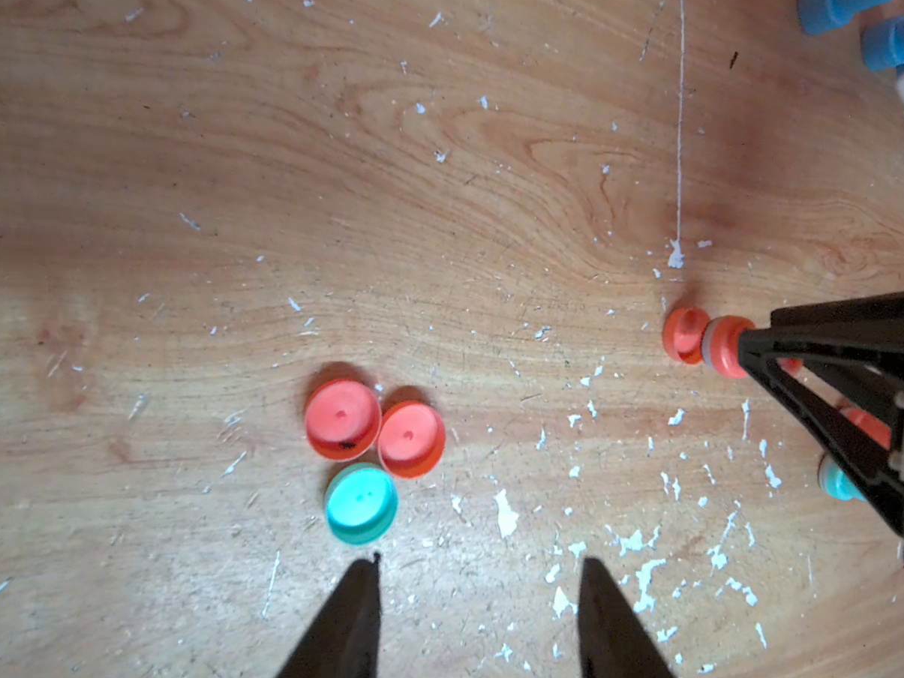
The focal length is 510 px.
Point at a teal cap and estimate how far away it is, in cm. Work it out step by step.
Position in the image: (361, 502)
Edge pixels: (324, 504), (398, 504)
Apparent size = 398 - 324 = 74 px
Real size: about 2.7 cm
Distance from the camera = focal length * real size / apparent size = 510 * 2.7 / 74 = 18.6 cm
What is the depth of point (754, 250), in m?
0.277
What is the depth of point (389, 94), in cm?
18.4
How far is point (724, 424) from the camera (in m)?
0.275
